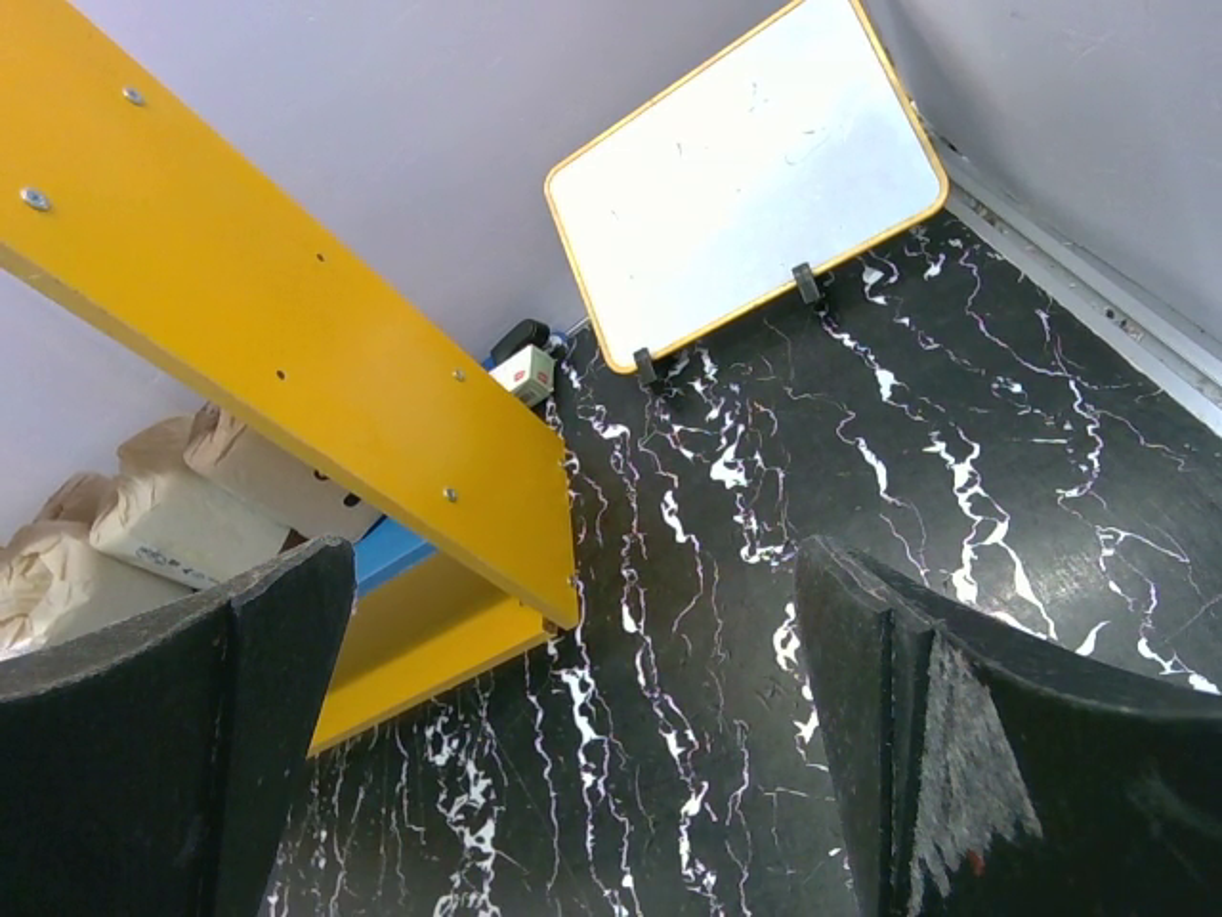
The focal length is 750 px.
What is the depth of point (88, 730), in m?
0.071
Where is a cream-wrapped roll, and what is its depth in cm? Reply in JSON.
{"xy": [167, 524], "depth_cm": 49.1}
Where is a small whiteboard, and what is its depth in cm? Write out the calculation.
Location: (783, 157)
Edge pixels: (571, 262), (899, 89)
Span in pixels = √((899 - 571)² + (262 - 89)²) = 371 px
True span ≈ 29.2 cm
Depth = focal length · true span / span in pixels = 750 · 29.2 / 371 = 59.0 cm
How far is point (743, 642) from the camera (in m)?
0.464
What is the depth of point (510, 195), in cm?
72.1
